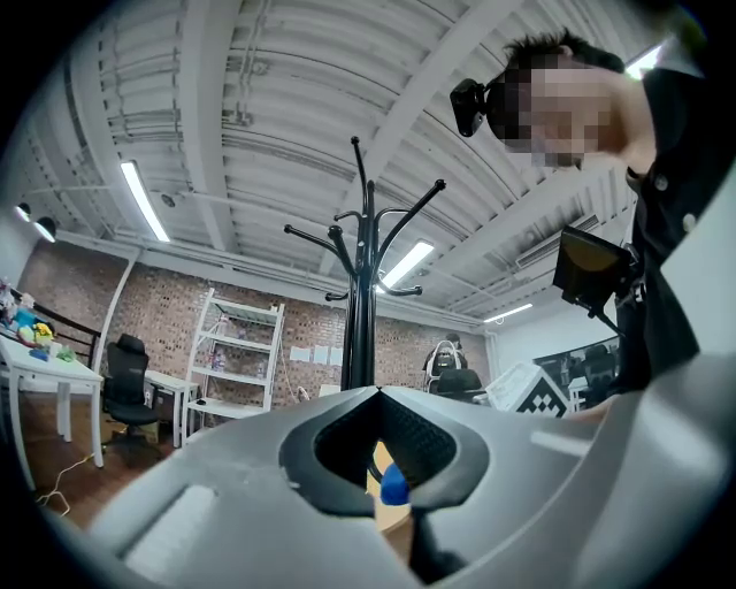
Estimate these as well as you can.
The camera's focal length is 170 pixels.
Prompt: Give a pixel on any pole, and its distance along the optical axis in meters.
Response: 362,323, 0.29 meters

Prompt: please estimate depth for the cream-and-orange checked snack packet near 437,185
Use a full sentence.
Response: I don't see the cream-and-orange checked snack packet anywhere in the frame.

